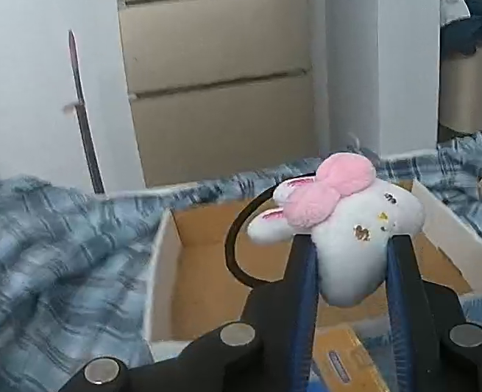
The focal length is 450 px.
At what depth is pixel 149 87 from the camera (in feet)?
3.866

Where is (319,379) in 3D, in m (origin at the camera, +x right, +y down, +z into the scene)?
(0.035, 0.095, 0.217)

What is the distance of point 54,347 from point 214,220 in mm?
189

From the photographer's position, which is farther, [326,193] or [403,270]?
[326,193]

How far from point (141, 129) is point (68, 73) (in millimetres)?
582

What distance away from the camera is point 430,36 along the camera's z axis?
1335 millimetres

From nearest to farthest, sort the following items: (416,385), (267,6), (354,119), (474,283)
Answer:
(416,385), (474,283), (267,6), (354,119)

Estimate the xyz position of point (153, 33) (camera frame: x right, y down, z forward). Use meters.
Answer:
(-0.244, -0.410, 1.121)

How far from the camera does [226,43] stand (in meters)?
1.165

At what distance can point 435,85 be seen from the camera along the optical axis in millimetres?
1416

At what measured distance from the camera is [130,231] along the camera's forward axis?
0.449 metres

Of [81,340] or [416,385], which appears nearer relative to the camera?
[416,385]

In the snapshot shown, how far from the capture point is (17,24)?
1.464 m

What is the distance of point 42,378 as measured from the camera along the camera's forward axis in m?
0.273

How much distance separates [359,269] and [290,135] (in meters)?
1.208

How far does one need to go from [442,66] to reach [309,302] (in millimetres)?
1618

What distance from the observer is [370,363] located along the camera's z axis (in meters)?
0.219
